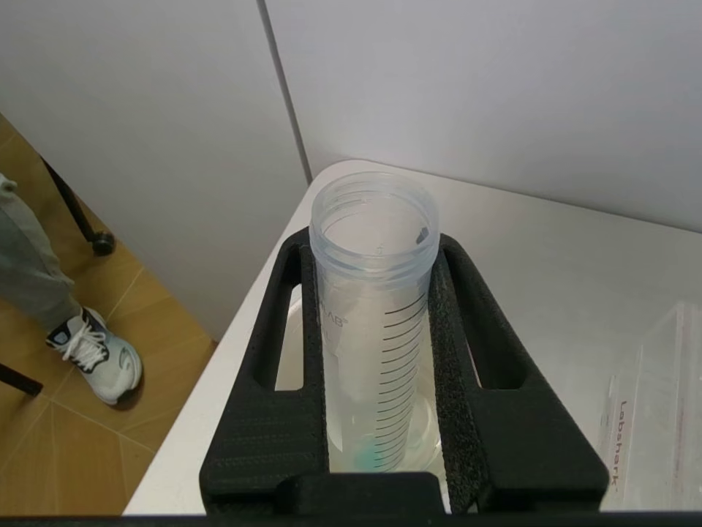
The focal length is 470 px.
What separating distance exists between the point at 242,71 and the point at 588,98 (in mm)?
219

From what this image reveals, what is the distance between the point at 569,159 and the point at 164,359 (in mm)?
1077

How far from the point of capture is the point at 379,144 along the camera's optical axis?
32.9cm

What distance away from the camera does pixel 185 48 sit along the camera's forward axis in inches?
12.99

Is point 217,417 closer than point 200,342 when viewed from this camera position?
Yes

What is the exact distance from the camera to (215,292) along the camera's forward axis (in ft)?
2.71

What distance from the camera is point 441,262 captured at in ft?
0.38

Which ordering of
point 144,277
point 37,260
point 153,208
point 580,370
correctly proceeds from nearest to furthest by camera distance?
point 580,370 → point 153,208 → point 37,260 → point 144,277

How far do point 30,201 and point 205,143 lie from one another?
139.9cm

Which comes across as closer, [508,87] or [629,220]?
[508,87]

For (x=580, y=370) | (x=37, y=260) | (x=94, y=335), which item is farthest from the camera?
(x=94, y=335)

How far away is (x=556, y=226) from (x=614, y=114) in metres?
0.08

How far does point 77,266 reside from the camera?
4.358 feet

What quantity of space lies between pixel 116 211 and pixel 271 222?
1.038 feet

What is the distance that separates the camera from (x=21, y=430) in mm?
1091

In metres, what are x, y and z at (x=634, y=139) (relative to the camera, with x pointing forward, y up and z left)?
(0.250, 0.065, -0.148)

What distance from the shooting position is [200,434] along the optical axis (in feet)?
0.86

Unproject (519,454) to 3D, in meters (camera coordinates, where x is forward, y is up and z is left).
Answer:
(0.068, -0.027, -0.024)

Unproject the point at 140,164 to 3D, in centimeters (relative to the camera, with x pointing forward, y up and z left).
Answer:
(52.0, 11.1, 23.7)

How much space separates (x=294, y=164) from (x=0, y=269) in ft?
2.59

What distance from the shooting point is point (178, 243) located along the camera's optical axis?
691 millimetres

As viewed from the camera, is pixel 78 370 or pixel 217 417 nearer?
pixel 217 417

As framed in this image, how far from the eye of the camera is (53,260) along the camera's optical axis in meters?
0.96
